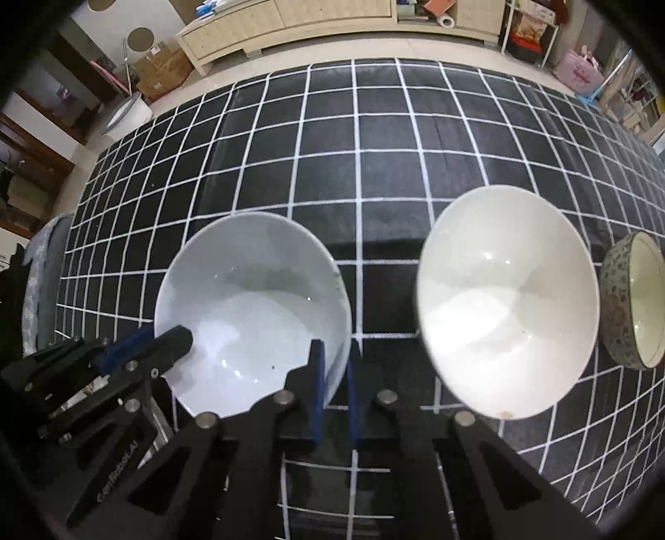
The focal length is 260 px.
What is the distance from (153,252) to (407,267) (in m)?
0.205

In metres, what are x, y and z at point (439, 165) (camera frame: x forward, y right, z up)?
(0.152, 0.074, 0.081)

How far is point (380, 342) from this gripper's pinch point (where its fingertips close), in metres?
0.026

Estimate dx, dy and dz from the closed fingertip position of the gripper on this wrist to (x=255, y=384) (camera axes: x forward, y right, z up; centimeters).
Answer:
(0.7, -4.7, -2.3)

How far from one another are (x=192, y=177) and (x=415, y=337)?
0.220m

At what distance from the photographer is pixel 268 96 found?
0.196 meters

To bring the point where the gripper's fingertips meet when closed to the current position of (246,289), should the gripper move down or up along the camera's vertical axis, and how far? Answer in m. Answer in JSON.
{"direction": "up", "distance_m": 0.032}

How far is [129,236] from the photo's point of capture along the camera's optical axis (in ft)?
0.631

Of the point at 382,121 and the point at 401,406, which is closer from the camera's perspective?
the point at 401,406

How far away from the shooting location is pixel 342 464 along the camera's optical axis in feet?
0.407

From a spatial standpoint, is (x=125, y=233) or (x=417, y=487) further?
(x=125, y=233)

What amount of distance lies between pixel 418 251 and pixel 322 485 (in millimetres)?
158

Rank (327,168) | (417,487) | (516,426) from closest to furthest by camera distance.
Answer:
(417,487) < (516,426) < (327,168)

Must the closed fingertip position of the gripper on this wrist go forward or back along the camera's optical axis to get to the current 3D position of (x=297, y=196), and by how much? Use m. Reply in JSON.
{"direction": "forward", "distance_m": 0.035}

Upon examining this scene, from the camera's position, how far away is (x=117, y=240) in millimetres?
196

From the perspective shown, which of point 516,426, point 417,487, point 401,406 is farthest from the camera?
point 516,426

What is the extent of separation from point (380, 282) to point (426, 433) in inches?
3.69

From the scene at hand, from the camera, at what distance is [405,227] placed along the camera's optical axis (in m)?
0.148

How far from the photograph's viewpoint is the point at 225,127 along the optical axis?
0.195 metres

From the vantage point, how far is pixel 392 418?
0.071 metres

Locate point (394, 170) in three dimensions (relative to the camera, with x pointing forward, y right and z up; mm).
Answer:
(156, 41, 75)

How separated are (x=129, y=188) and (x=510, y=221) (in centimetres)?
35.3

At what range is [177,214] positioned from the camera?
0.600 feet

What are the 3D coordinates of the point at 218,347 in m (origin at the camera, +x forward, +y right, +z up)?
(0.142, -0.071, -0.040)

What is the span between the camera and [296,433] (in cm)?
6.7

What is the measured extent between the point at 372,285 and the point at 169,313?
5.09 inches

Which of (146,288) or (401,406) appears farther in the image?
(146,288)
